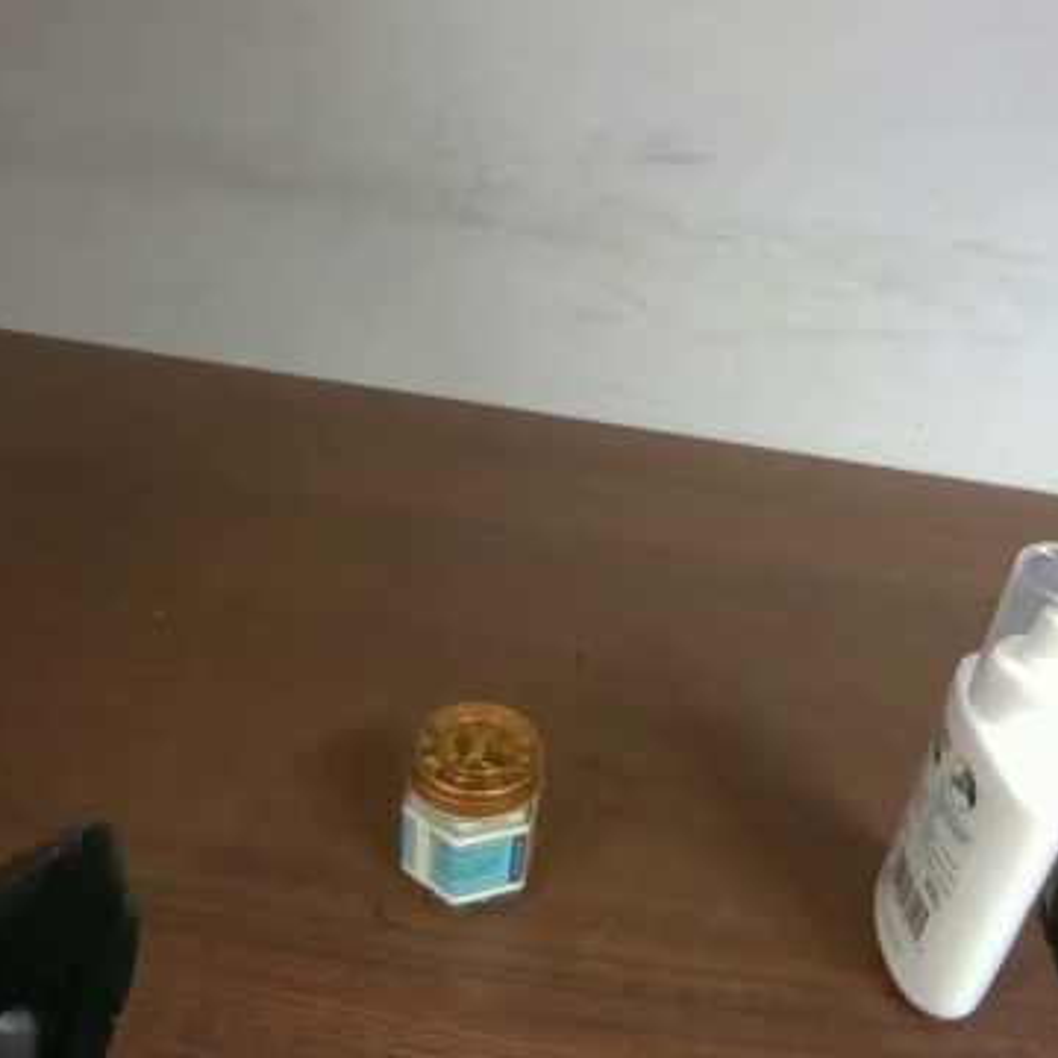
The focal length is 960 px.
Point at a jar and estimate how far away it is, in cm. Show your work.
Location: (471, 794)
Opposite edges: (455, 904), (487, 704)
Size in the image = √((487 - 455)² + (904 - 704)²) = 203 px
Actual size ≈ 6.0 cm
Distance from the camera = focal length × actual size / size in the image = 960 × 6.0 / 203 = 28.4 cm
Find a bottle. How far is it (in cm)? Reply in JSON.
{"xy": [1000, 792], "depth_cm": 23.1}
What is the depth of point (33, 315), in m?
0.666
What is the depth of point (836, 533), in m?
0.541
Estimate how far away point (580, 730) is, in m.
0.370
